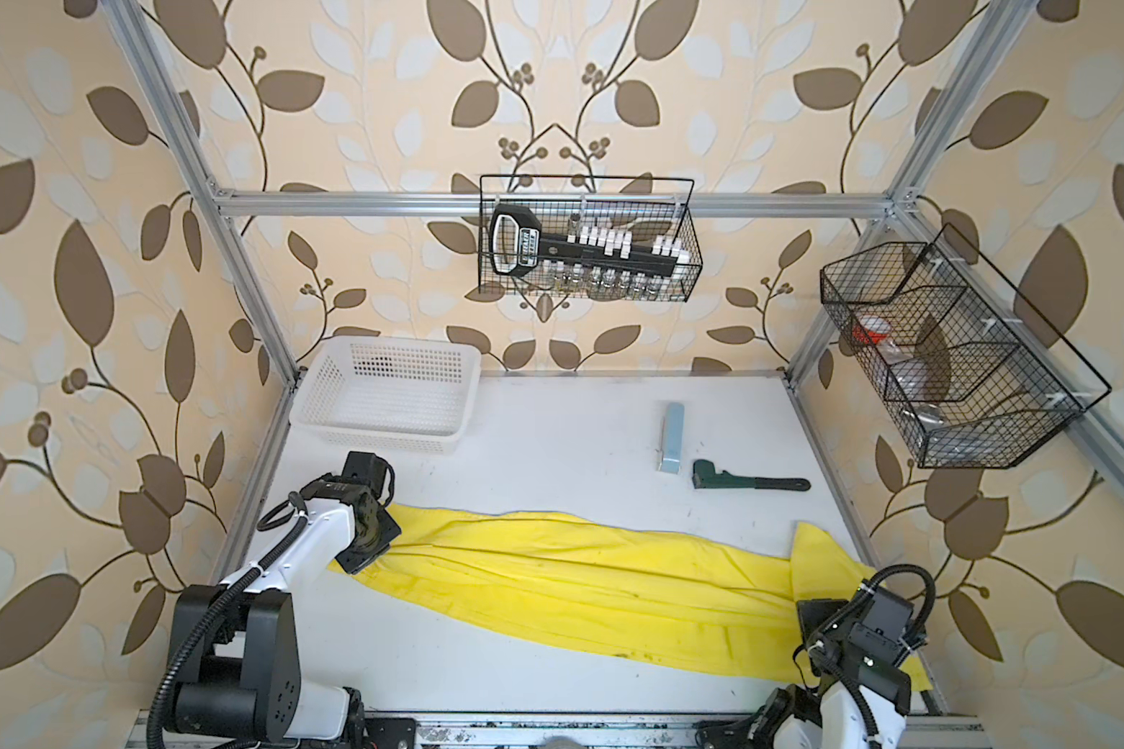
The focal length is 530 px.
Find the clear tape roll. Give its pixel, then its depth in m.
(562, 745), 0.784 m
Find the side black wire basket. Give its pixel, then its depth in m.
(967, 372), 0.749 m
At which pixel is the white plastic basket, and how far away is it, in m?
(362, 393), 1.181 m
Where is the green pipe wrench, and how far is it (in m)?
(703, 474), 1.033 m
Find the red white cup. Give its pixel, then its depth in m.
(872, 330), 0.826 m
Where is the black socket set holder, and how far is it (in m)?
(518, 242), 0.862 m
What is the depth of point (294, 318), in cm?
114.7
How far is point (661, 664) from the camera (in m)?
0.83
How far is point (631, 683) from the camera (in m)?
0.83
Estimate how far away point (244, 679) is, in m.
0.43
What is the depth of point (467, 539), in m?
0.94
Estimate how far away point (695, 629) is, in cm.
86.9
